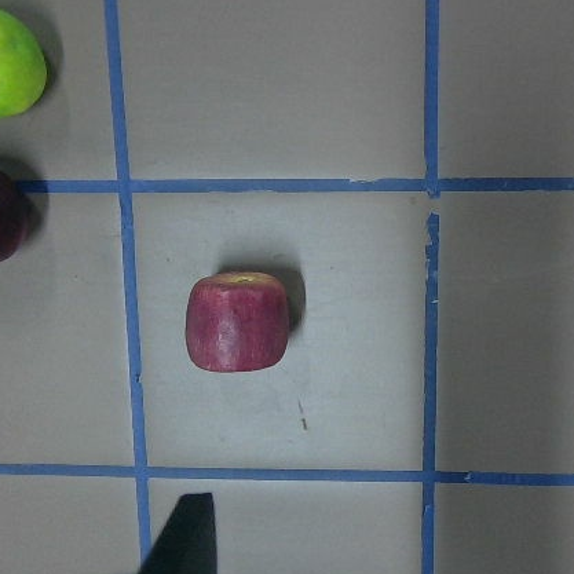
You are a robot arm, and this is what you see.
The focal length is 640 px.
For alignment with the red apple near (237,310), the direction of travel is left.
